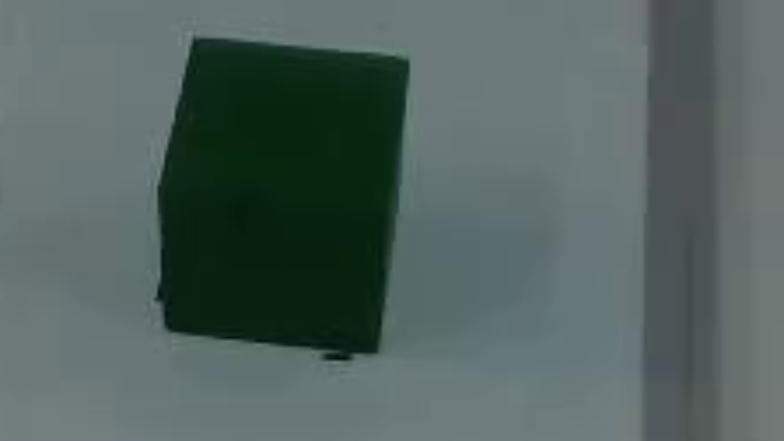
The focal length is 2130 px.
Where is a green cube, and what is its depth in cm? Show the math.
Position in the image: (278, 197)
Endpoints: (261, 342), (295, 46)
Span in the image = √((295 - 261)² + (342 - 46)²) = 298 px
Real span ≈ 6.6 cm
Depth = focal length × real span / span in the image = 2130 × 6.6 / 298 = 47.2 cm
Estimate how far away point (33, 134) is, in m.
0.534
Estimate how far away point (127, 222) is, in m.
0.512
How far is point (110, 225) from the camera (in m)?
0.511
